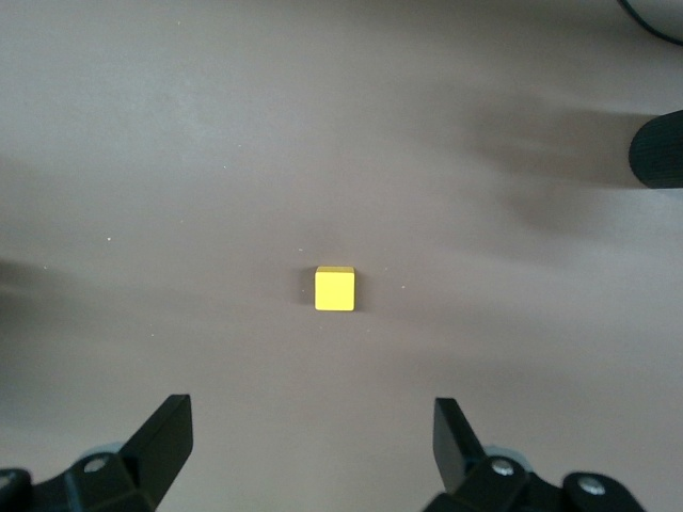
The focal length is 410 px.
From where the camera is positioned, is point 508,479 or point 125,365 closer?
point 508,479

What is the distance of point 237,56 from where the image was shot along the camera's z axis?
0.53 meters

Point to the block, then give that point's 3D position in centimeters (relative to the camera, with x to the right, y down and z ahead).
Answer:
[334, 289], at (-1.2, 4.1, 52.6)

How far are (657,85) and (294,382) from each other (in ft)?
2.08

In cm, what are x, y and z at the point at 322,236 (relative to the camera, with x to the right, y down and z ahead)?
(-2.9, -2.9, 56.7)

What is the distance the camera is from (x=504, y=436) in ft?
2.00

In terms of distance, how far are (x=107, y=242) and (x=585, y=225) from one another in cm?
66.1

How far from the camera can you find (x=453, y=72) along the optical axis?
0.53 meters

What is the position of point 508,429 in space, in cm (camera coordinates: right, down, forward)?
(24.3, 25.4, 60.7)

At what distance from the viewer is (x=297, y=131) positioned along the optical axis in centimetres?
54.7

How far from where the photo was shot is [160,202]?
1.845 feet

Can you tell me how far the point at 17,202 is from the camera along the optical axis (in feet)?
1.85

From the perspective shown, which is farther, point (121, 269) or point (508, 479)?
point (121, 269)

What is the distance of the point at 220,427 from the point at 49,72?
542 mm

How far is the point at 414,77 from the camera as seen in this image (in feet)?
1.76

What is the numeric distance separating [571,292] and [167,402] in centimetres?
57.8

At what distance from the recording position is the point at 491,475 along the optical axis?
0.332 ft
